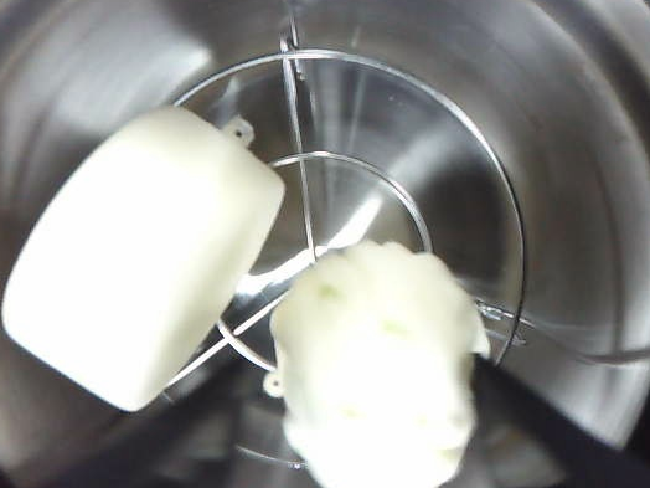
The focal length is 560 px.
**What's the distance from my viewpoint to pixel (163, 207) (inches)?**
4.2 inches

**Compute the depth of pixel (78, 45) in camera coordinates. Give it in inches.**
4.5 inches

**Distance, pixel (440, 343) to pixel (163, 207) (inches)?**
2.5 inches

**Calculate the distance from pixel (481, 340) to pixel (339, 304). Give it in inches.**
1.3 inches

